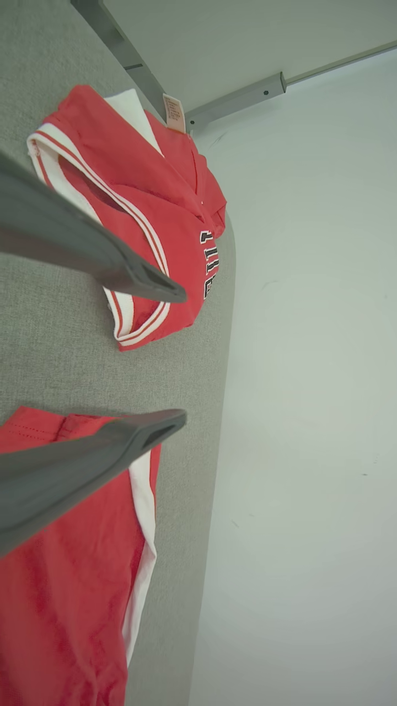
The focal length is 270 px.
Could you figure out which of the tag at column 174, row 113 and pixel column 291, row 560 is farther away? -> Pixel column 291, row 560.
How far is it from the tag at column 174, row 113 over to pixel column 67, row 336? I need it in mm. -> 250 millimeters.
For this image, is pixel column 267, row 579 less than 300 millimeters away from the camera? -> No.
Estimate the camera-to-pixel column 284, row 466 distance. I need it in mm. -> 559 millimeters.
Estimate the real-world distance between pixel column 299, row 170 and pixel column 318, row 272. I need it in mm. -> 257 millimeters.
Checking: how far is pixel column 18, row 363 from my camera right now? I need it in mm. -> 173 millimeters.
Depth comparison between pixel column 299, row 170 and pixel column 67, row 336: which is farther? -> Pixel column 299, row 170.
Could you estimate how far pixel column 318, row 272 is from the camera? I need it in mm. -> 575 millimeters.
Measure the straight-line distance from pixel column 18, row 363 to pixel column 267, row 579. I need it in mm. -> 651 millimeters.
